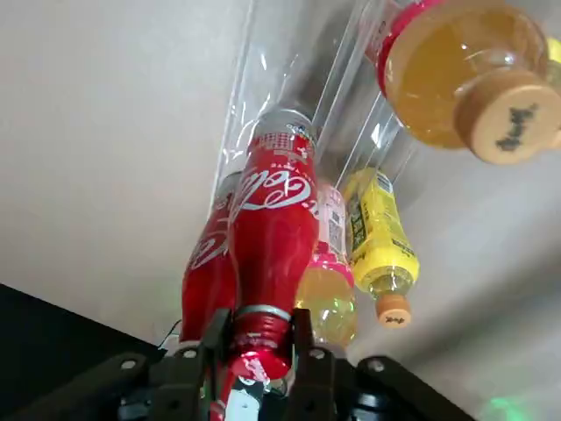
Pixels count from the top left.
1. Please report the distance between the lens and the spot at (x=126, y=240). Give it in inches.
about 23.1 in
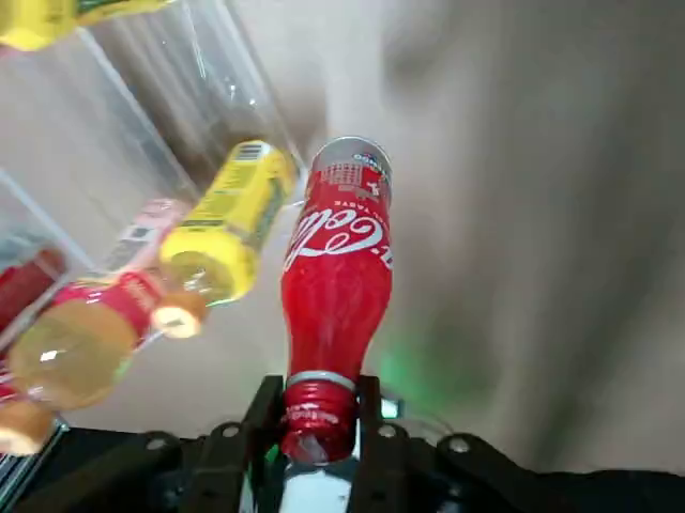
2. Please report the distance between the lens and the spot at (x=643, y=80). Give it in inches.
about 13.2 in
